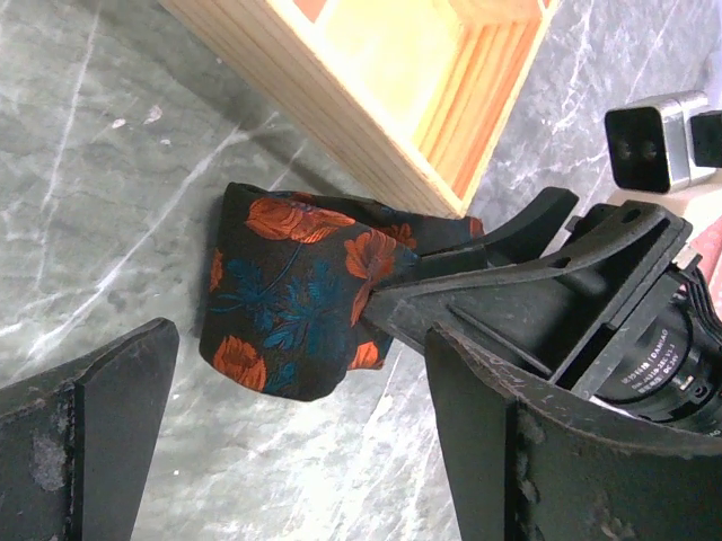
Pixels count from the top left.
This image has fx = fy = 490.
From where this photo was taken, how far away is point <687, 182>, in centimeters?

About 22.6 cm from the camera.

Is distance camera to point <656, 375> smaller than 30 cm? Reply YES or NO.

YES

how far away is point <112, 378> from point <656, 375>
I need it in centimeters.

Looks like 21.9 cm.

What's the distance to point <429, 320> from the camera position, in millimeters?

Point <429, 320> sits about 198 mm away.

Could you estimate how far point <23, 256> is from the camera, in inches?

Depth: 5.6 in.

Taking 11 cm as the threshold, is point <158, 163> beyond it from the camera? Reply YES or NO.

YES

